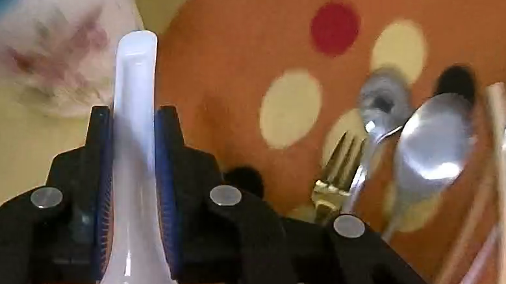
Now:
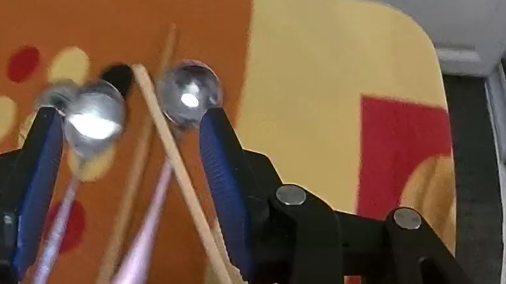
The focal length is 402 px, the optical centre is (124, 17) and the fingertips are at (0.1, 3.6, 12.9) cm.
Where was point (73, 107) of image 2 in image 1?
[418, 129]
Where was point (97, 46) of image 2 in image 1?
[435, 30]
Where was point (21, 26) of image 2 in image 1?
out of view
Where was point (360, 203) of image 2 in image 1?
out of view
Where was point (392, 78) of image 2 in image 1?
out of view
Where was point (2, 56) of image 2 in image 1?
[302, 8]
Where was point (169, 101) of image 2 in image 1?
out of view
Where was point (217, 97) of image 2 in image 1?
out of view
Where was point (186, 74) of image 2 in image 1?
out of view
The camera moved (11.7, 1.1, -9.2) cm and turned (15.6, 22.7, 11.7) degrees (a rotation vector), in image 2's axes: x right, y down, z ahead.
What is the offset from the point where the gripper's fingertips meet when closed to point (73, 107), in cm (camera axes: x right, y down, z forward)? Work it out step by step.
In image 1: (418, 129)
Lens distortion: too large to triangulate
Estimated depth ≈ 26.1 cm
Right of the camera ≈ -3.4 cm
Down from the camera ≈ 6.0 cm
From the fingertips = (right, down, depth) − fingertips = (-3.4, 6.0, 26.1) − (0.1, 3.6, 12.9) = (-3.5, 2.4, 13.2) cm
Between the fingers? no
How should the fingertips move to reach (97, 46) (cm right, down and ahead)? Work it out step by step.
In image 1: (435, 30)
Lens distortion: too large to triangulate
Estimated depth ≈ 31.4 cm
Right of the camera = (x − centre x) × depth / focal length = (97 − 124) × 31.4 / 402 = -2.1 cm
Down from the camera = (y − centre y) × depth / focal length = (46 − 17) × 31.4 / 402 = 2.3 cm
From the fingertips = (right, down, depth) − fingertips = (-2.1, 2.3, 31.4) − (0.1, 3.6, 12.9) = (-2.2, -1.3, 18.5) cm
Between the fingers? no
